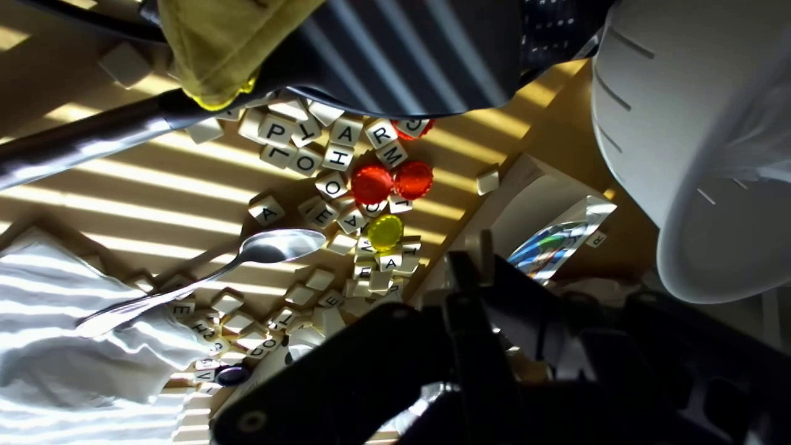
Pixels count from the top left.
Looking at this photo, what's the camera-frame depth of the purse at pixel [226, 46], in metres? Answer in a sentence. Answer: Relative to the camera, the purse at pixel [226, 46] sits at a depth of 0.151 metres.
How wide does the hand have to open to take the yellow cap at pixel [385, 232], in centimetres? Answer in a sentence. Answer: The real width of the yellow cap at pixel [385, 232] is roughly 3.1 centimetres.
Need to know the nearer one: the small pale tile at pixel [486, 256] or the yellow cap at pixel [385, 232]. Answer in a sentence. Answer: Of the two, the small pale tile at pixel [486, 256] and the yellow cap at pixel [385, 232], the one nearest the camera is the small pale tile.
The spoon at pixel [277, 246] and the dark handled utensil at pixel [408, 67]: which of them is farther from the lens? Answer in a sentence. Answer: Depth comparison of the spoon at pixel [277, 246] and the dark handled utensil at pixel [408, 67]: the farther is the spoon.
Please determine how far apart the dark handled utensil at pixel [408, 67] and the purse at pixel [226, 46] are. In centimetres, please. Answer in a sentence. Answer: The actual distance between the dark handled utensil at pixel [408, 67] and the purse at pixel [226, 46] is close to 11.6 centimetres.
